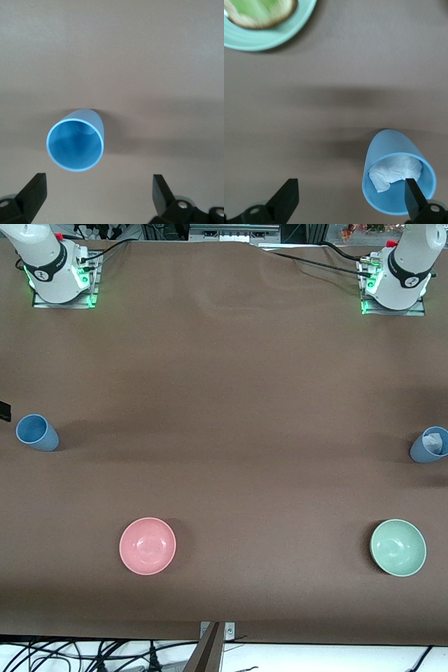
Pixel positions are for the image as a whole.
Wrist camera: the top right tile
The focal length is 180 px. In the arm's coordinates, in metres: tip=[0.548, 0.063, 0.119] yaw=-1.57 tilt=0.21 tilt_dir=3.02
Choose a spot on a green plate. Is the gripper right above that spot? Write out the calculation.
Green plate: at (269, 39)
Going straight down, the gripper lands at: (359, 129)
Offset right in the image ≈ -0.117 m
Offset up in the image ≈ 0.134 m
Image right, in the arm's axes = (cos(yaw), sin(yaw)) = (cos(-1.57), sin(-1.57)) = (0.001, -1.000)
Image up, in the arm's axes = (-sin(yaw), cos(yaw)) = (1.000, 0.001)
Move = offset right · image right + offset up · image up = -0.117 · (0.001, -1.000) + 0.134 · (1.000, 0.001) = (0.134, 0.117) m
New position = tip + move = (0.548, 0.063) + (0.134, 0.117) = (0.682, 0.180) m
Distance to move = √(0.134² + 0.117²) = 0.178 m
Lined up (within 0.02 m)? 0.178 ≥ 0.02, so no
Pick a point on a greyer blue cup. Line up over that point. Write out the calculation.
Greyer blue cup: at (399, 182)
Going straight down, the gripper lands at: (359, 129)
Offset right in the image ≈ 0.057 m
Offset up in the image ≈ -0.056 m
Image right, in the arm's axes = (cos(yaw), sin(yaw)) = (cos(-1.57), sin(-1.57)) = (0.001, -1.000)
Image up, in the arm's axes = (-sin(yaw), cos(yaw)) = (1.000, 0.001)
Move = offset right · image right + offset up · image up = 0.057 · (0.001, -1.000) + (-0.056) · (1.000, 0.001) = (-0.056, -0.057) m
New position = tip + move = (0.548, 0.063) + (-0.056, -0.057) = (0.492, 0.006) m
Distance to move = √((-0.056)² + (-0.057)²) = 0.080 m
Lined up before the move (within 0.02 m)? 0.080 ≥ 0.02, so no
